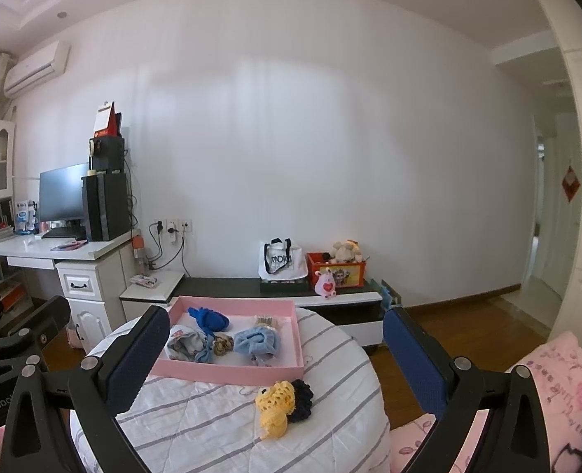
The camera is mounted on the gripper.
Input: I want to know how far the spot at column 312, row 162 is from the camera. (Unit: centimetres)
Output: The spot at column 312, row 162 sits about 168.7 cm away.
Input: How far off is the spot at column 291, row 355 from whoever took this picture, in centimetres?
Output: Depth: 51.3 cm.
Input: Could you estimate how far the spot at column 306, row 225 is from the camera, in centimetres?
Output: Depth: 177.9 cm.
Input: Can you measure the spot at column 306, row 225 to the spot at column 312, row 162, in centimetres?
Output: Approximately 44.2 cm.
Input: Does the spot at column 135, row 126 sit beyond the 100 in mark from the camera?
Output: No.
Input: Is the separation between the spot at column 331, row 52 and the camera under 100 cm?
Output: No.
